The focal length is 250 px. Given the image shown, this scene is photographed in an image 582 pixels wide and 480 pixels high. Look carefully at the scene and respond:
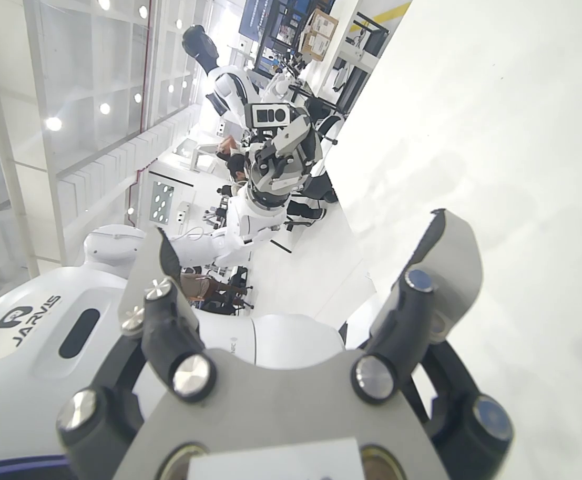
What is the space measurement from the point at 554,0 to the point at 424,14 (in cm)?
26.9

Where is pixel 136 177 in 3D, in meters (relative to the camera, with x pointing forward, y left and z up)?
(5.120, 3.382, 1.420)

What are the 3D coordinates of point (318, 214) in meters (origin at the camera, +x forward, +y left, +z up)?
(2.299, -0.297, 0.271)

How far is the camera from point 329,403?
0.058 m

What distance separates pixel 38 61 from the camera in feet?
8.700

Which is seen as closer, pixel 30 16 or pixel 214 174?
pixel 30 16

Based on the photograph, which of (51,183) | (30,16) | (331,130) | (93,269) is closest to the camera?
(93,269)

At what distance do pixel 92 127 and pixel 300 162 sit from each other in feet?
18.486

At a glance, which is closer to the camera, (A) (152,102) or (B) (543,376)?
(B) (543,376)

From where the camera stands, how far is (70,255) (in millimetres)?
4785

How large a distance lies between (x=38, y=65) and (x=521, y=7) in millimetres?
4588

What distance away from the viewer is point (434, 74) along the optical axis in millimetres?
329

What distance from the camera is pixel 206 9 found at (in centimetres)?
433.2

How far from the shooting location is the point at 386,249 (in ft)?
1.104

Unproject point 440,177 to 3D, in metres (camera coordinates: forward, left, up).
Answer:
(0.279, -0.184, 0.078)

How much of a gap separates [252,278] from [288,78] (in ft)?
11.796

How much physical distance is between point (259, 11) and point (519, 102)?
5.036 m

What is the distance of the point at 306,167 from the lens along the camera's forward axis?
0.289 metres

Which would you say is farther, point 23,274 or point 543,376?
point 23,274

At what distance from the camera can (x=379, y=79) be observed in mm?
481

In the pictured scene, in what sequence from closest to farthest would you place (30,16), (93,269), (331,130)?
(93,269)
(331,130)
(30,16)

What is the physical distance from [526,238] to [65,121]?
552.0 centimetres

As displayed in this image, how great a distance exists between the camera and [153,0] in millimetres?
3823
